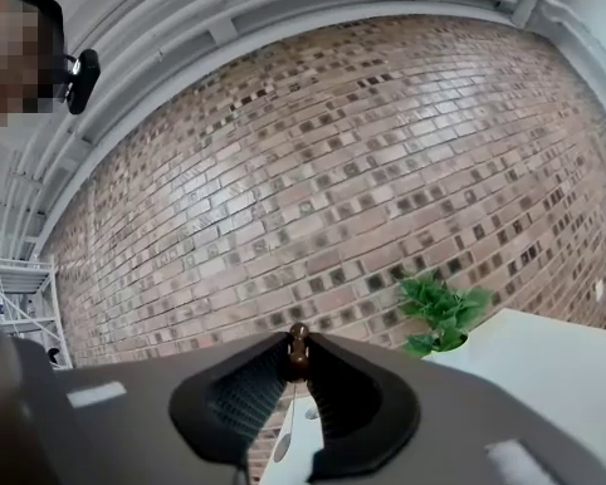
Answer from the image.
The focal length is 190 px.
am i right that the point at (192, 191) is further from camera than the point at (425, 329)
A: Yes B: No
A
Who's farther from the camera here, the point at (278, 254) or the point at (446, 357)?
A: the point at (278, 254) B: the point at (446, 357)
A
Camera distance of the point at (258, 145)?
A: 27 inches B: 52 inches
A
How far is the point at (226, 125) from me, looking through this camera?
A: 28 inches B: 43 inches C: 19 inches D: 12 inches
A
Depth to the point at (166, 175), please.
A: 14 inches B: 60 inches C: 122 inches D: 29 inches
D
how far the point at (226, 125) from the point at (446, 357)
A: 43 inches B: 30 inches
A
